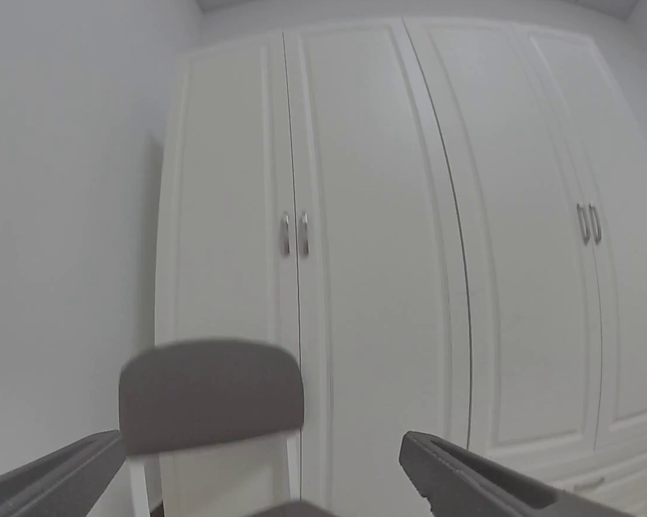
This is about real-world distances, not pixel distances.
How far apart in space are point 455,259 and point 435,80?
51.8 centimetres

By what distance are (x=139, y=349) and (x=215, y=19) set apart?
2.053 metres

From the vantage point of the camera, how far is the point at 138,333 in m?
0.890

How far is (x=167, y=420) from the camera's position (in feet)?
1.371

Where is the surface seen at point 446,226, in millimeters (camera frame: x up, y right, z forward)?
(78, 297, 730)

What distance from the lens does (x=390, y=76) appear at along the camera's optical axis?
0.825 meters

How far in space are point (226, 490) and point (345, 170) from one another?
34.46 inches

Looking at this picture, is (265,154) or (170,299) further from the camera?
(265,154)

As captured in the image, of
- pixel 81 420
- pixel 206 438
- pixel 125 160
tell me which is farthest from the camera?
pixel 125 160

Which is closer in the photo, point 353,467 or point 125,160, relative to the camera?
point 353,467

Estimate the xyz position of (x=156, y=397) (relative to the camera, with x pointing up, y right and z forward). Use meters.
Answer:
(-0.230, -0.269, 0.420)

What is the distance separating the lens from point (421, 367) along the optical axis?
2.191 feet

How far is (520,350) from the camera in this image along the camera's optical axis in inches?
26.08

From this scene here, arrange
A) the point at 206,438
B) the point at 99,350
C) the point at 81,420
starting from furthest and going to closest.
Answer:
the point at 99,350, the point at 81,420, the point at 206,438

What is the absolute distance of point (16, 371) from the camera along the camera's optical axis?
42.5 cm

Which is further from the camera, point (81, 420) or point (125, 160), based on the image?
point (125, 160)

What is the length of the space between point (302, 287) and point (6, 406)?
2.432 ft

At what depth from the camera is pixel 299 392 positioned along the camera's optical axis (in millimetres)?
628

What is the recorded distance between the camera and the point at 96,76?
2.452 feet

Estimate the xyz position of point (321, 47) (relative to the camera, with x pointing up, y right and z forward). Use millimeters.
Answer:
(658, 19, 862)

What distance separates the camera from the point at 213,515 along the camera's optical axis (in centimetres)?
60.4

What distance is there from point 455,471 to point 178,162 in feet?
3.077

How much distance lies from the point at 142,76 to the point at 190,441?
1.315 metres
